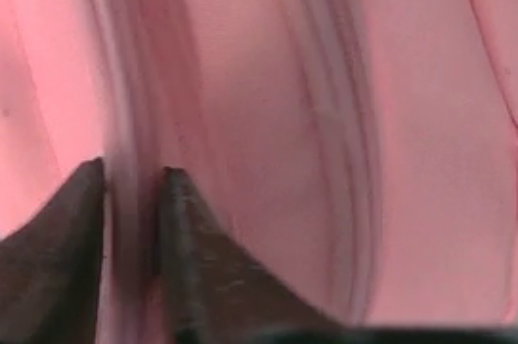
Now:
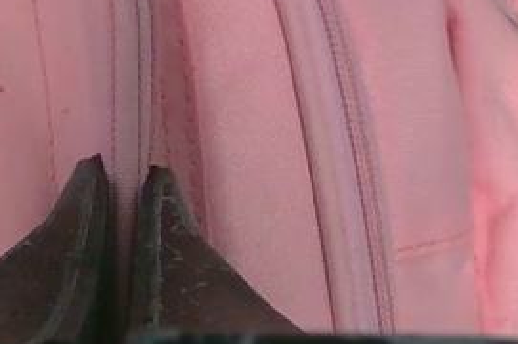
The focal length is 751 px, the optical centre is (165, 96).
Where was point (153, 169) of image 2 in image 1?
moved
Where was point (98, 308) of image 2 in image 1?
on the gripper
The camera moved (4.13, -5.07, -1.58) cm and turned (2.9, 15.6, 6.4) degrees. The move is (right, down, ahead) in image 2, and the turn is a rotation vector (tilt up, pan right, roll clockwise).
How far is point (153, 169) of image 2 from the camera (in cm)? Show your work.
Match in image 1: it moved, so can't triangulate
Depth ≈ 14.0 cm
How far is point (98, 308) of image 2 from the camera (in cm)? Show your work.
Match in image 1: it moves with the camera, so can't triangulate
Depth ≈ 8.1 cm
